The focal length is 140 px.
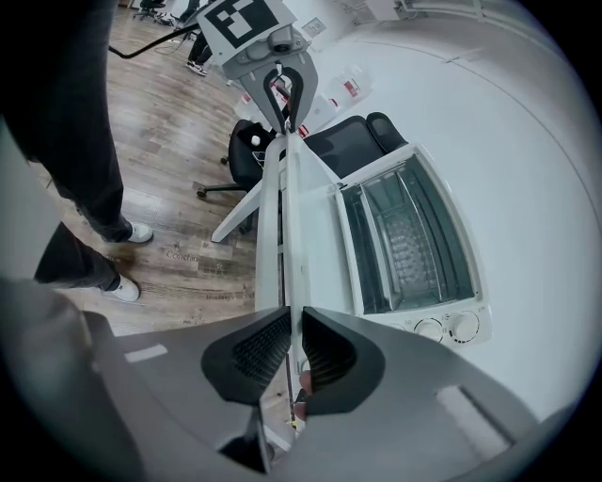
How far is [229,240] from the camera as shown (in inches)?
36.62

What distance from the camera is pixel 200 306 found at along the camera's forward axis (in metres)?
0.664

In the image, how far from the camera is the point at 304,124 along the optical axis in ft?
4.019

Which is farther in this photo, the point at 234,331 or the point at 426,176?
the point at 426,176

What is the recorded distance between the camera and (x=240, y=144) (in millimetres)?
643

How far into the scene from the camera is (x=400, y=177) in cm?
31.5

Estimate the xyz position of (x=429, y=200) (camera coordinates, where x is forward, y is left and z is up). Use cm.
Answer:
(26.5, -30.9, 9.0)

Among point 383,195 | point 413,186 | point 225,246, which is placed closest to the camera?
point 413,186

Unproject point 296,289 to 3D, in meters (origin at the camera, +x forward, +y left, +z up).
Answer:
(0.119, 0.003, -0.044)

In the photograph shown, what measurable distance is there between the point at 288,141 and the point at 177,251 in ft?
2.843

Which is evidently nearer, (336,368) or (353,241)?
(336,368)

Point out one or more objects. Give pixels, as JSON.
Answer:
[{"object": "knob panel", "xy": [449, 327]}]

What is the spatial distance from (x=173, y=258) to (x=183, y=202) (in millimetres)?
361

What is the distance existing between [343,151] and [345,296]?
2.838ft

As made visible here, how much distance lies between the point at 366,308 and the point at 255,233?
3.256 ft

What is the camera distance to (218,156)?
1.013 metres

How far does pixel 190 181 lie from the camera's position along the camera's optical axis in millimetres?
799

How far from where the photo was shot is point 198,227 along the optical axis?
78.8 centimetres
